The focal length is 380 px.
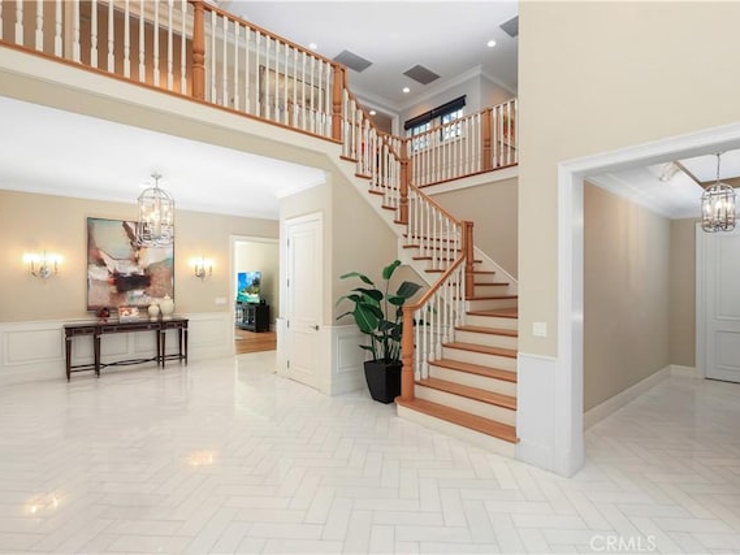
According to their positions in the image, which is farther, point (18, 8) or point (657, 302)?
point (657, 302)

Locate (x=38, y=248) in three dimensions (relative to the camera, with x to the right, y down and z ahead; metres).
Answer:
(-4.86, -0.42, 5.70)

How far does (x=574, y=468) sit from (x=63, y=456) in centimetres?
408

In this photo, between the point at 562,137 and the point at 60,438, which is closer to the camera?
the point at 562,137

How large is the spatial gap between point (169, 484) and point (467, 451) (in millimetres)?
2329

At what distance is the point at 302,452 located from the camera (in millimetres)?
3260

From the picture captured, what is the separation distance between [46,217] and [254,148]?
12.6ft

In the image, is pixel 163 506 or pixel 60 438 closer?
pixel 163 506

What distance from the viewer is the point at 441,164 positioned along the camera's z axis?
22.7 feet

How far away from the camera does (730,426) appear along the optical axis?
3737 millimetres

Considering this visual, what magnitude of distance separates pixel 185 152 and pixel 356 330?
9.74 feet

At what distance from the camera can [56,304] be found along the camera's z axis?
5.83 meters

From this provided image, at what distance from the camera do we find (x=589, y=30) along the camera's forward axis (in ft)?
8.90

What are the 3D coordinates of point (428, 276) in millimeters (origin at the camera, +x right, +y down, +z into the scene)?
(827, -18, 5354)

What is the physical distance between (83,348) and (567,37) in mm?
7289

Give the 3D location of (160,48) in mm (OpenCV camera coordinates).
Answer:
(-3720, -4072, 6867)

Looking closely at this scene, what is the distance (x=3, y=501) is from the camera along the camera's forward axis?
2559 millimetres

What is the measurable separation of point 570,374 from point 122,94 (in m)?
4.48

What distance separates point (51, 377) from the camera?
5.74 meters

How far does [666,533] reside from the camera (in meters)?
2.18

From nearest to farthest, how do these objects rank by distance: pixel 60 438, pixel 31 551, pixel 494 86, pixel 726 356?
pixel 31 551, pixel 60 438, pixel 726 356, pixel 494 86

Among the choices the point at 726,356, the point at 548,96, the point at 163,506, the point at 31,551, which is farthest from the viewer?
the point at 726,356

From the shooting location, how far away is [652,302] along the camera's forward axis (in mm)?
5094
